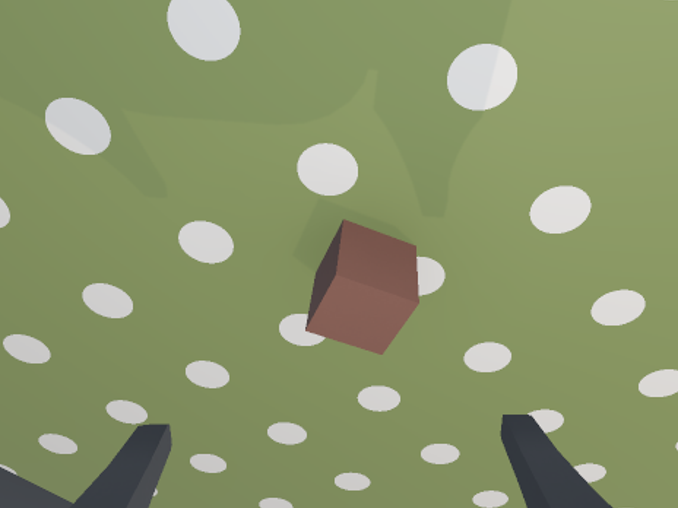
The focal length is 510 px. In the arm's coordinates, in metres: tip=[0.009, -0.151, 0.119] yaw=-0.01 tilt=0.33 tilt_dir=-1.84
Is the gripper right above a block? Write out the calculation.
Block: at (364, 288)
Where the gripper would land: (350, 308)
Gap right in the image: about 0.004 m
Gap up in the image: about 0.007 m
Image right, in the arm's axes = (cos(yaw), sin(yaw)) = (cos(-0.01), sin(-0.01)) = (1.000, -0.010)
Image up, in the arm's axes = (-sin(yaw), cos(yaw)) = (0.010, 1.000)
Move = gap right * image right + gap up * image up = 0.004 * (1.000, -0.010) + 0.007 * (0.010, 1.000) = (0.004, 0.007) m
New position = tip + move = (0.009, -0.151) + (0.004, 0.007) = (0.013, -0.144) m
Distance to move = sqrt(0.004^2 + 0.007^2) = 0.008 m
Lined up (within 0.02 m)? 0.008 < 0.02, so yes
